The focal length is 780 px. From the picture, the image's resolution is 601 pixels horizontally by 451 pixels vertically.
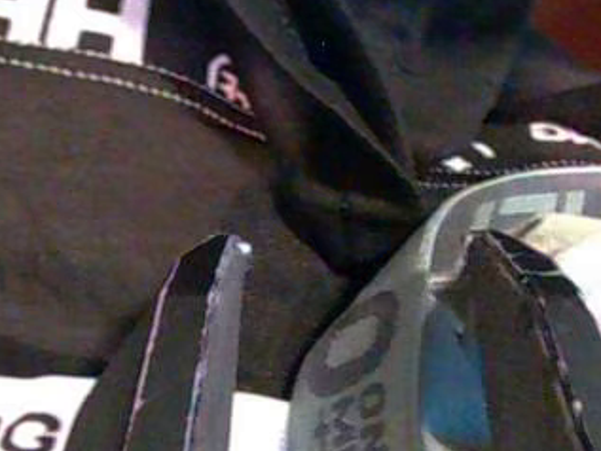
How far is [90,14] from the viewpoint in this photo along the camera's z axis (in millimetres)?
139

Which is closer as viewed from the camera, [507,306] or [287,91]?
[507,306]

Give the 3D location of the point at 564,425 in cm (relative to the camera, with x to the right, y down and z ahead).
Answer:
(2.5, 1.9, 7.5)

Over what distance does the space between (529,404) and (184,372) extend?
36 mm

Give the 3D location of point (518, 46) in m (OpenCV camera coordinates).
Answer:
(0.047, -0.039, 0.166)

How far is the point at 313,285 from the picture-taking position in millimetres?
146

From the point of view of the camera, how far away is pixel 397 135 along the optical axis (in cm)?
14.1

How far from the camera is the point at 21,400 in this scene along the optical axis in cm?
11.9

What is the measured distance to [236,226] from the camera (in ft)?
0.467

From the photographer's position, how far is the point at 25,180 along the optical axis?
127 millimetres

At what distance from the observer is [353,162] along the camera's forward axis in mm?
141

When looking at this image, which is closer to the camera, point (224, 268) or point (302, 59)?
point (224, 268)

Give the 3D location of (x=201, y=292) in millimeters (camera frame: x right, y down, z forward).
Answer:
(-11, 7, 89)

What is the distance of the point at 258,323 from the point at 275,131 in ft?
0.115

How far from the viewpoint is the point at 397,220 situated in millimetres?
142

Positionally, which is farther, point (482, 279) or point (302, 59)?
point (302, 59)

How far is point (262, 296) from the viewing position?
14.1 centimetres

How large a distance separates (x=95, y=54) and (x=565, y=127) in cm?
10.1

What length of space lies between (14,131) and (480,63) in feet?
0.308

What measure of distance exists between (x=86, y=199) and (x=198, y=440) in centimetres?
6.7

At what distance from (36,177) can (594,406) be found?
0.304 ft
